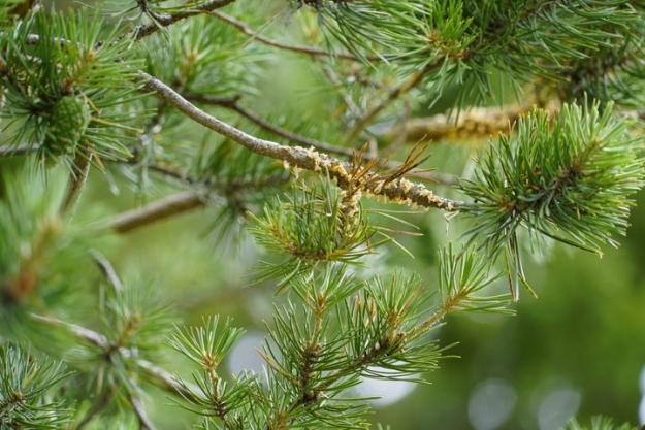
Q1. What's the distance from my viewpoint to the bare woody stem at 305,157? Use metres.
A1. 0.846

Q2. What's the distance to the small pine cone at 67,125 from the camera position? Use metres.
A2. 0.812

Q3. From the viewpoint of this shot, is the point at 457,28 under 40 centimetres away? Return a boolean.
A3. false

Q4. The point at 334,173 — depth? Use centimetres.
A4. 85.2

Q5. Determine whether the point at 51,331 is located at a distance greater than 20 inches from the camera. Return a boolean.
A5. true

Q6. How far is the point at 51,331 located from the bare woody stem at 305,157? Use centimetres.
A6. 22.2

